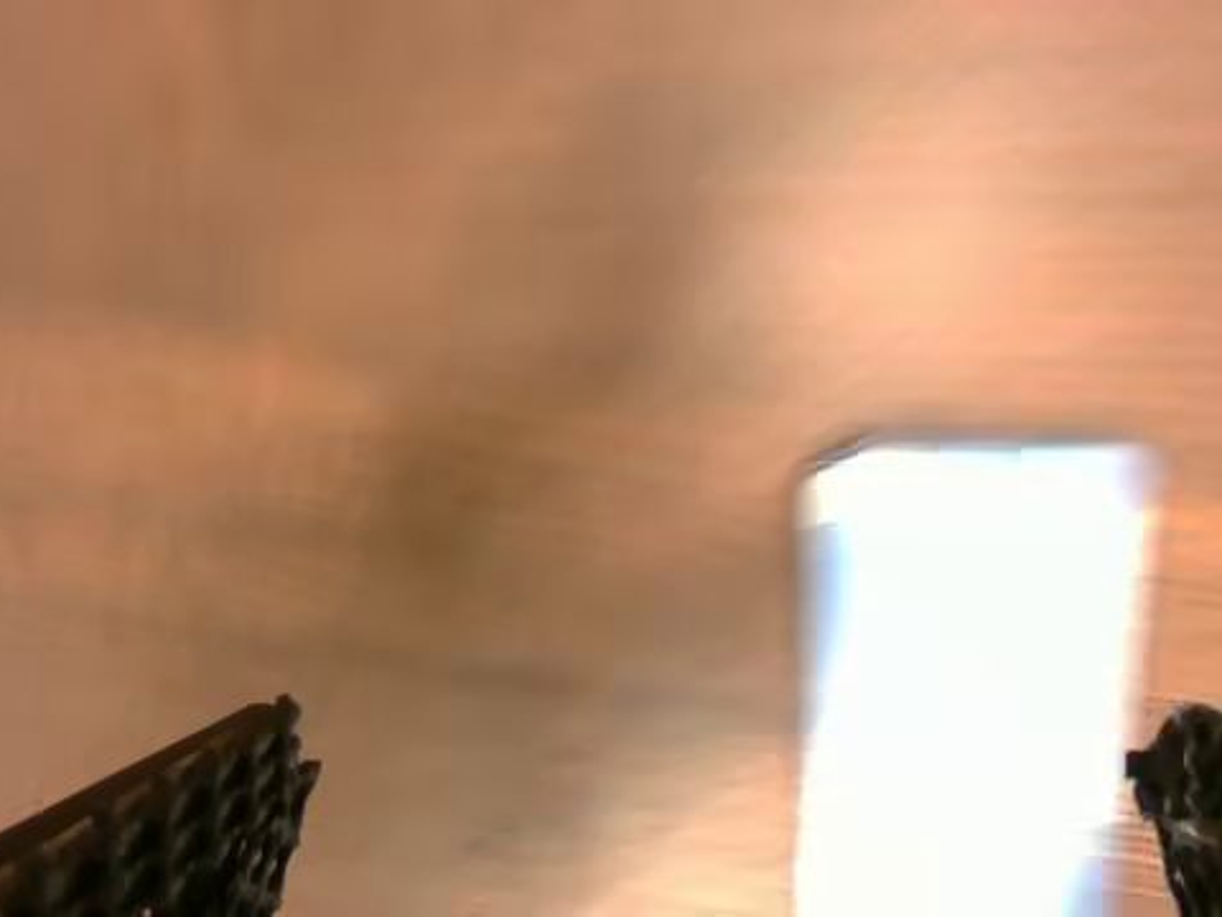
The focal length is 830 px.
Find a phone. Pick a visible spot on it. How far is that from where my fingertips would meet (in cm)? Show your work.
Where the fingertips would meet: at (689, 755), depth ≈ 9.5 cm
Phone: at (976, 543), depth ≈ 20.4 cm
Ahead = object depth - fingertip depth = 20.4 - 9.5 = 10.9 cm
Right of the fingertips ≈ 7.0 cm
Down from the fingertips ≈ -1.4 cm
Total distance = sqrt(ahead^2 + right^2 + down^2) = sqrt(10.9^2 + 7.0^2 + (-1.4)^2) = 13.0 cm
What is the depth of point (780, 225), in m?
0.192
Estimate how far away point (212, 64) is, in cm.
18.9
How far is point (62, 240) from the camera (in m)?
0.198
